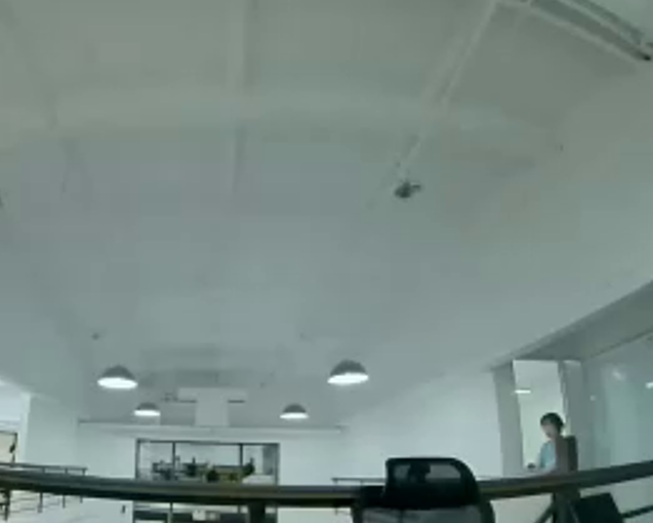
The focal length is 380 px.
How much distance separates the camera from the surface at column 111, row 484? Tell me briefly. Answer: Along the camera's viewing axis, the surface at column 111, row 484 is 0.95 metres out.
How much distance separates the camera from the surface at column 246, row 206? Tell me briefly. Answer: Along the camera's viewing axis, the surface at column 246, row 206 is 3.79 metres out.
How much distance separates the camera from the surface at column 281, row 309? Tell me briefly. Answer: Along the camera's viewing axis, the surface at column 281, row 309 is 5.35 metres out.
How much distance separates the camera from the surface at column 111, row 258? Tell me briefly. Answer: Along the camera's viewing axis, the surface at column 111, row 258 is 3.74 metres out.
How much distance separates the camera from the surface at column 138, row 228? Tell me briefly. Answer: Along the camera's viewing axis, the surface at column 138, row 228 is 3.55 metres out.
